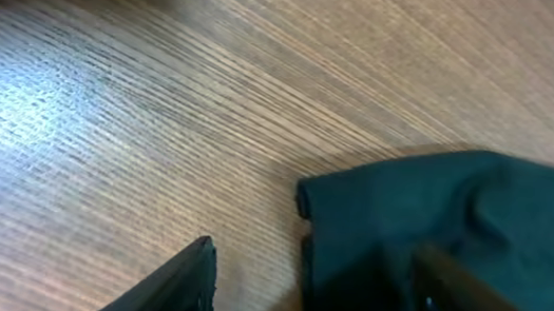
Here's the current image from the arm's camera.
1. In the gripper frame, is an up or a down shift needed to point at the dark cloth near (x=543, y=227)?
down
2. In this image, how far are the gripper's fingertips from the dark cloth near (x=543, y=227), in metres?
0.171
